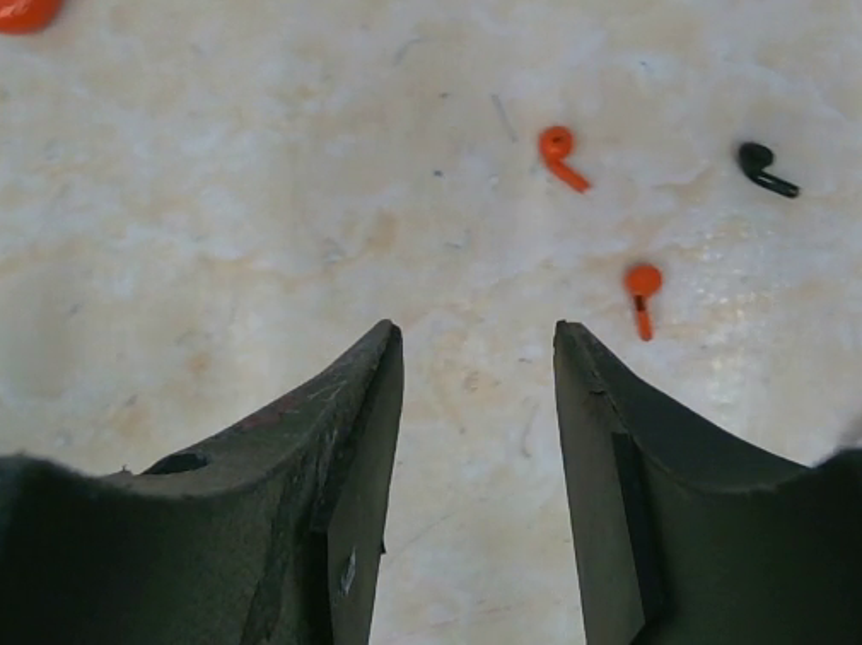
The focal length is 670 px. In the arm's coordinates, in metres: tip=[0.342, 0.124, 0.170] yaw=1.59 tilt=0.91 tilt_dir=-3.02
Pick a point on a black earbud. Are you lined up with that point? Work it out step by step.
Black earbud: at (755, 157)
Going straight down, the gripper lands at: (531, 295)
Offset right in the image ≈ 0.095 m
Offset up in the image ≈ 0.059 m
Image right, in the arm's axes = (cos(yaw), sin(yaw)) = (cos(1.59), sin(1.59)) = (-0.019, 1.000)
Image up, in the arm's axes = (-sin(yaw), cos(yaw)) = (-1.000, -0.019)
Move = offset right × image right + offset up × image up = 0.095 × (-0.019, 1.000) + 0.059 × (-1.000, -0.019) = (-0.061, 0.094) m
Target = tip + move = (0.342, 0.124) + (-0.061, 0.094) = (0.281, 0.218) m
Length of the move = √((-0.061)² + 0.094²) = 0.112 m
Lined up (within 0.02 m)? 0.112 ≥ 0.02, so no
